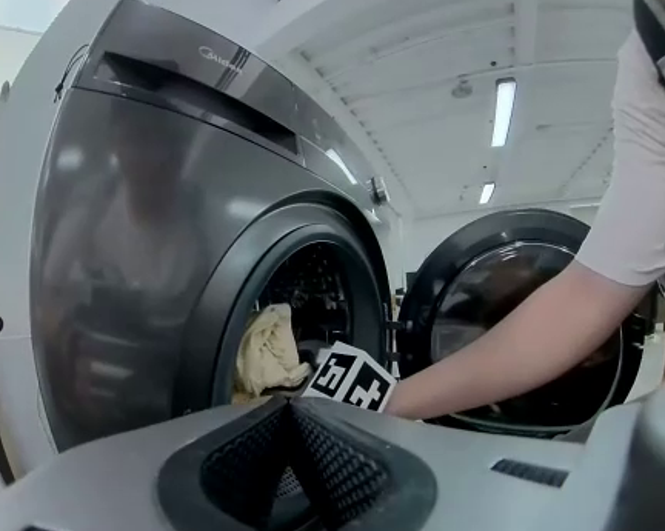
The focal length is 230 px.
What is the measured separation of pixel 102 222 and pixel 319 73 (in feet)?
8.627

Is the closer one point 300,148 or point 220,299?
point 220,299

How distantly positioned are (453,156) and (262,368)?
4.223 m

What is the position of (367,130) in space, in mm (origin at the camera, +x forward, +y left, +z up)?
(2931, -493, 1787)

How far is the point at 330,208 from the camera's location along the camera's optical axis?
0.296 metres

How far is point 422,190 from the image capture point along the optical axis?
4.828 metres

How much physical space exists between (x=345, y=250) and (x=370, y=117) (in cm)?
298.5

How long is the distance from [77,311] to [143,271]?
0.042m

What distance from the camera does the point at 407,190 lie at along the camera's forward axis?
4.859 meters

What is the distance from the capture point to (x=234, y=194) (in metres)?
0.159

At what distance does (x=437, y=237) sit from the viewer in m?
5.288

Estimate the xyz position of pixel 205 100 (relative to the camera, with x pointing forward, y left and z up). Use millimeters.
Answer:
(147, 93, 132)

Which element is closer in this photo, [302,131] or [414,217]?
[302,131]

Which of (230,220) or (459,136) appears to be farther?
(459,136)

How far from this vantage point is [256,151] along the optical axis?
6.95 inches

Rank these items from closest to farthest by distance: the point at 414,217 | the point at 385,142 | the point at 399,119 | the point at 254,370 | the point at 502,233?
the point at 254,370 → the point at 502,233 → the point at 399,119 → the point at 385,142 → the point at 414,217

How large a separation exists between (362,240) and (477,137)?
3696 mm

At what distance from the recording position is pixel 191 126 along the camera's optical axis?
0.426ft

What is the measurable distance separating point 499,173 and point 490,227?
185.05 inches

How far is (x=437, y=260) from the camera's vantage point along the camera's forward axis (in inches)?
18.03

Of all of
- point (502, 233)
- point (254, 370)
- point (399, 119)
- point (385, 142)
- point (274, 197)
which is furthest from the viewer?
point (385, 142)

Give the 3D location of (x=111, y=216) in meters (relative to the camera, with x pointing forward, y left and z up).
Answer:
(0.091, 0.115, 0.029)

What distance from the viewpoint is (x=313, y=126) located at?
0.266 metres
